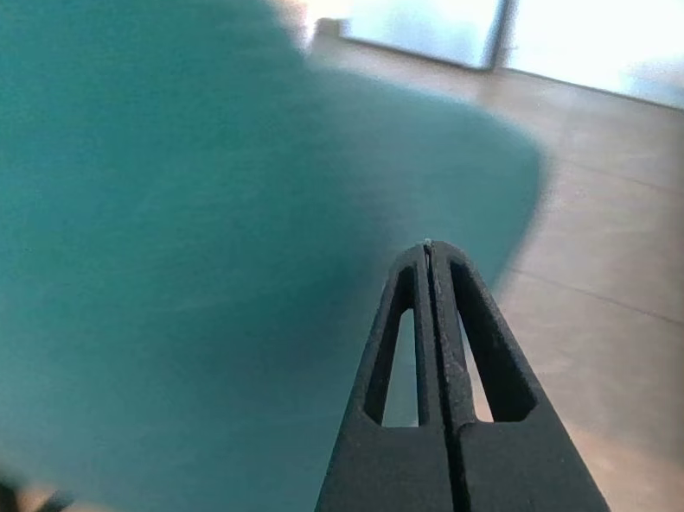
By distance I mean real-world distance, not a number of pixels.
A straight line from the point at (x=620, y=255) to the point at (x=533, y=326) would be 0.36 meters long.
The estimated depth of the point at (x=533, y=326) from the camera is 1.08 meters.
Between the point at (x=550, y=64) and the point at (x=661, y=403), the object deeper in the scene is the point at (x=550, y=64).
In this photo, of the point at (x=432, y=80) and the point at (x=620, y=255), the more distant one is the point at (x=432, y=80).
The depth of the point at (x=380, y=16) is 2.10 meters.
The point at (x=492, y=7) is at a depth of 1.89 meters.
